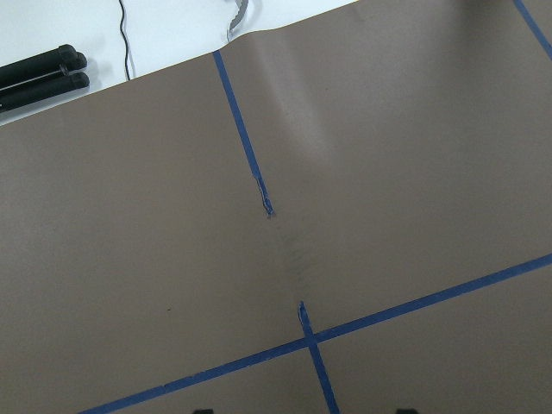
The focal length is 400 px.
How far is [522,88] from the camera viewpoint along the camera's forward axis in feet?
1.605

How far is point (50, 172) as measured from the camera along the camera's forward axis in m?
0.533

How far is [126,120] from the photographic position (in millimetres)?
544

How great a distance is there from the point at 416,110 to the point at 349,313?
0.261m

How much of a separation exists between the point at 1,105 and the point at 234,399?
0.604 metres

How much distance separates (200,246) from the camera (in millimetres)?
479

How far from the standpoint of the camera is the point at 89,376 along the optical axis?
44.8cm

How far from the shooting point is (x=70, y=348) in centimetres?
46.0

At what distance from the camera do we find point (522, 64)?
499 mm

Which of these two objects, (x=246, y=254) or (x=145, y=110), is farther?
(x=145, y=110)

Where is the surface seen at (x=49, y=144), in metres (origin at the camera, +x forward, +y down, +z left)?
(0.547, -0.089, 0.309)

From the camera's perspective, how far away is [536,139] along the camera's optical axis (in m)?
0.468

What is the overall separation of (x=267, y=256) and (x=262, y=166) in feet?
0.376

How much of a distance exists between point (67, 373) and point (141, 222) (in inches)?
7.38

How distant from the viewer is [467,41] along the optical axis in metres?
0.518

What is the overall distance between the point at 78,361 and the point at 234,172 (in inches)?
11.14

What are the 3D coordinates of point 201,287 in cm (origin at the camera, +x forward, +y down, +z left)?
(46.4, 9.1, 8.7)

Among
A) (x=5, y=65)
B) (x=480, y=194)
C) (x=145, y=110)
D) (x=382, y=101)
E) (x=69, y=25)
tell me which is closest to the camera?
(x=480, y=194)

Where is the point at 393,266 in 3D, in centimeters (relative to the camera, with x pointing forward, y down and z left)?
(44.5, 6.4, -13.0)

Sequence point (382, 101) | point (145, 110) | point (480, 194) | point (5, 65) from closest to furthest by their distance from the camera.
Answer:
point (480, 194) < point (382, 101) < point (145, 110) < point (5, 65)

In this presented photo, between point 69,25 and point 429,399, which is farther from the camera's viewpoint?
point 69,25

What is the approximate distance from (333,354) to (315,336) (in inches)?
1.00

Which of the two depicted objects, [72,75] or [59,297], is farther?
[72,75]
